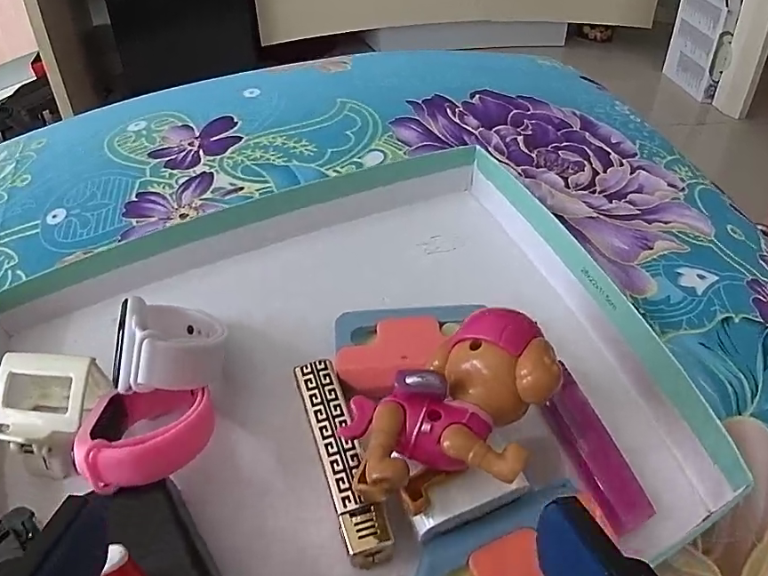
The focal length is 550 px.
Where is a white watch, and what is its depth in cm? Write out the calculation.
Pixel: (175, 344)
Endpoints: (116, 342), (225, 352)
Apparent size = sqrt((225 - 116)^2 + (352 - 342)^2) = 109 px
Physical size ≈ 4.3 cm
Distance = focal length * physical size / apparent size = 550 * 4.3 / 109 = 21.7 cm
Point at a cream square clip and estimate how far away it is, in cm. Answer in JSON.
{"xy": [37, 402], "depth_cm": 21.6}
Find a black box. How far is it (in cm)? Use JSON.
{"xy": [180, 553], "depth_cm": 16.6}
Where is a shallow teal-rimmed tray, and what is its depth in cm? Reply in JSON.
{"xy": [609, 296], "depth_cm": 22.4}
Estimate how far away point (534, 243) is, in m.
0.27
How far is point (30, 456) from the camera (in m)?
0.21
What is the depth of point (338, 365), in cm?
21.7
